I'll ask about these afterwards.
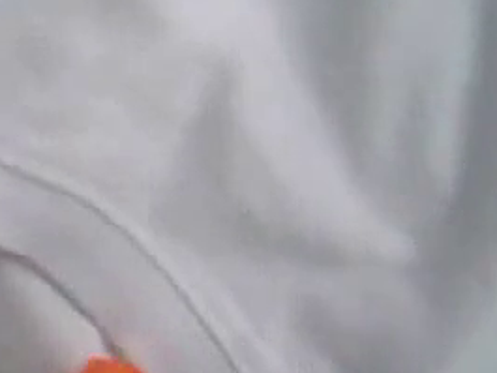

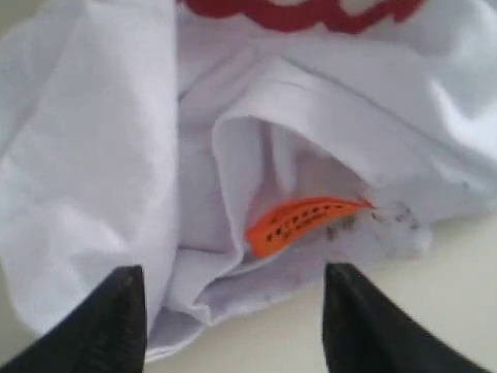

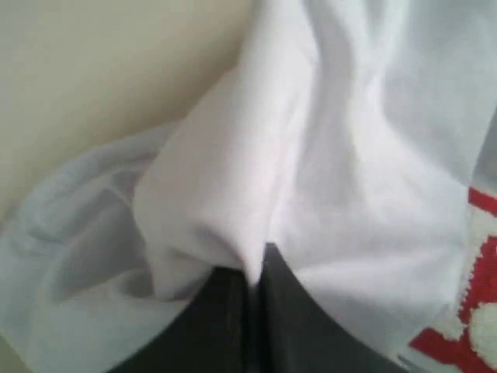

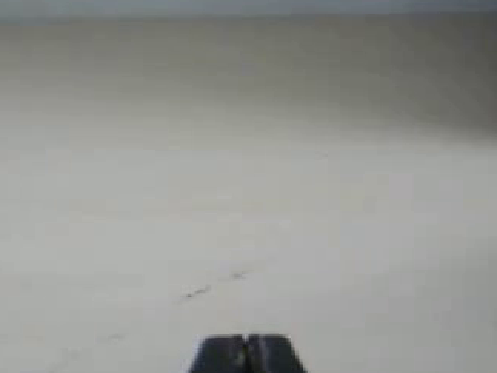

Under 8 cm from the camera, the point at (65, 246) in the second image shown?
No
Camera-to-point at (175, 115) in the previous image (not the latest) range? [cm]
About 21.9 cm
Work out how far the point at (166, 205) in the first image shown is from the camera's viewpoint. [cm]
About 19.8 cm
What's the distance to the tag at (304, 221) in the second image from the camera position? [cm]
About 22.5 cm
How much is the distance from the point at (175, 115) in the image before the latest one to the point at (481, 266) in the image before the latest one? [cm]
About 17.8 cm
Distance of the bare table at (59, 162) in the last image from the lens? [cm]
About 47.5 cm
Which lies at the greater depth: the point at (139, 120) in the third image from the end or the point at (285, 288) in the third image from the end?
The point at (285, 288) in the third image from the end
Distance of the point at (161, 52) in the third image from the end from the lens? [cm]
About 16.2 cm
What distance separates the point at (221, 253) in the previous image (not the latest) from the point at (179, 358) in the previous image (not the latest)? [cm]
About 4.6 cm
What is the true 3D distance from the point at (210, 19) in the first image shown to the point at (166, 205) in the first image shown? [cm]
About 4.0 cm
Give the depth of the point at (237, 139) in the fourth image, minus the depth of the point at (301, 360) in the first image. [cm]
28.8 cm
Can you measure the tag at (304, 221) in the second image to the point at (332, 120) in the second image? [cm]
About 4.7 cm
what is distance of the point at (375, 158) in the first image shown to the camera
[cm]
About 21.3 cm
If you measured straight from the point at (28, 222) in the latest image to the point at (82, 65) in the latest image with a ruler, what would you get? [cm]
About 19.9 cm
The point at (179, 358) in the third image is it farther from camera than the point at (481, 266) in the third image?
No
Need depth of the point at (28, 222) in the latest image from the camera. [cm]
About 42.4 cm
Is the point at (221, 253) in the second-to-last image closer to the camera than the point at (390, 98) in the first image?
Yes
